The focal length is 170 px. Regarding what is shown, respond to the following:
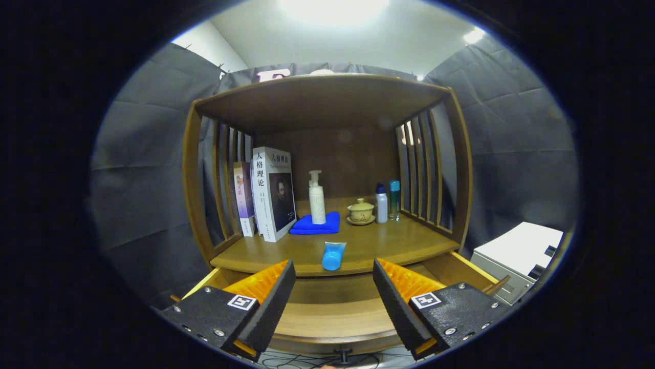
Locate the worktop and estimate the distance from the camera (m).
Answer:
(389, 246), 0.333 m

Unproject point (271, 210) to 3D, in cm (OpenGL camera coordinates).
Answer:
(-14.6, -5.4, -38.4)

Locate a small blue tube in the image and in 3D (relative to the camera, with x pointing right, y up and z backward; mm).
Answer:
[333,255], at (2, -121, -256)

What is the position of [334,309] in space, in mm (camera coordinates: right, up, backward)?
(6, -274, -257)

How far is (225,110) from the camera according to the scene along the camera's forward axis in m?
0.284

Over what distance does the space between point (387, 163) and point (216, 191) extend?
0.561m

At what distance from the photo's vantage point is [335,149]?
582 millimetres

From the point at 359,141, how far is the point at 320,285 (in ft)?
1.770

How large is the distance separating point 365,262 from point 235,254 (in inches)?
11.09

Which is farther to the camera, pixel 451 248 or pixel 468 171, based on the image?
pixel 451 248

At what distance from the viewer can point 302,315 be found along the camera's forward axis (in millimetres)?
238

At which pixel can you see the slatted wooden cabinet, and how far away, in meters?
(327, 102), 0.338 meters

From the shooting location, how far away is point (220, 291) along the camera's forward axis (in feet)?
0.218

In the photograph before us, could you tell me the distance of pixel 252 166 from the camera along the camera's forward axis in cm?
40.5

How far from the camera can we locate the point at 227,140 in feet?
1.208

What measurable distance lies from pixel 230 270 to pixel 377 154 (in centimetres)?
61.5

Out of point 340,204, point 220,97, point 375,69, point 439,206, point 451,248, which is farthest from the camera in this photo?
point 375,69

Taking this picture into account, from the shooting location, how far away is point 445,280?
0.837ft

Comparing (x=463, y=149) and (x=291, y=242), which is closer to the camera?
(x=463, y=149)

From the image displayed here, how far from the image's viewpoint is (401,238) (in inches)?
14.45
